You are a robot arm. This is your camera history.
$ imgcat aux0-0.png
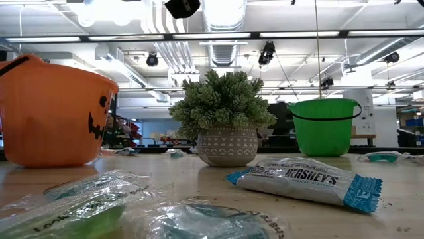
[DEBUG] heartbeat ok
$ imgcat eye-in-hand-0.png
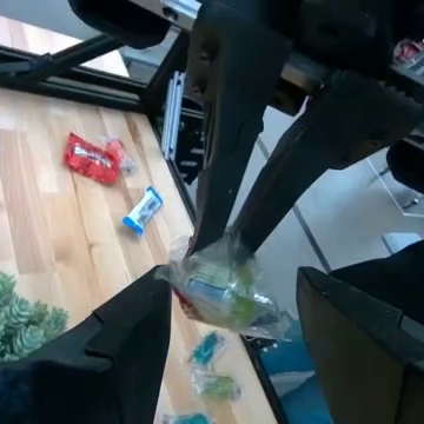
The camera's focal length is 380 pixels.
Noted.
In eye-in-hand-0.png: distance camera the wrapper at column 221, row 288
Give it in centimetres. Around 10.8 centimeters.
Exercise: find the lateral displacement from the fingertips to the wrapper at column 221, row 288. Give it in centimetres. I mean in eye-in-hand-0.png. 0.4 centimeters left.
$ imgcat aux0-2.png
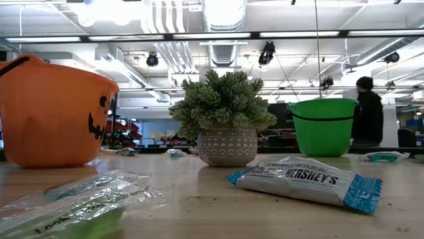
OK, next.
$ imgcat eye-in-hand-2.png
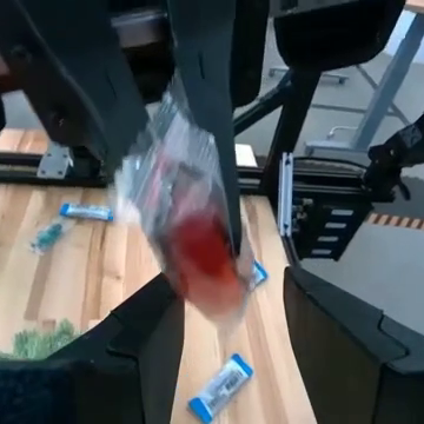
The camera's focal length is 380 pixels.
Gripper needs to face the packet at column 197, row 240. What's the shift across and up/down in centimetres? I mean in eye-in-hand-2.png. 1.1 centimeters left, 2.3 centimeters up.
